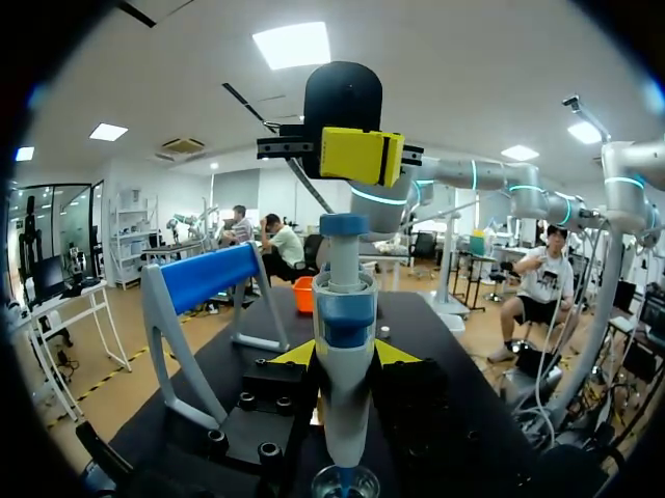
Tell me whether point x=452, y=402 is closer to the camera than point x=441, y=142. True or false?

True

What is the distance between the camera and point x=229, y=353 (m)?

The distance between the lens and point x=229, y=353 is 0.47m.

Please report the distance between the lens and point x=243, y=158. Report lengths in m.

Relative to the camera, point x=243, y=158 sits at a depth of 4.30m.

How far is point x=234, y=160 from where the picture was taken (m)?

The camera is separated from point x=234, y=160 by 4.36m.

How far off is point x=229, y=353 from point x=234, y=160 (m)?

A straight line from point x=234, y=160 to point x=229, y=353 would be 5.18m long.

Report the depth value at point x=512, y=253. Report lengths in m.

Point x=512, y=253 is at a depth of 2.69m.

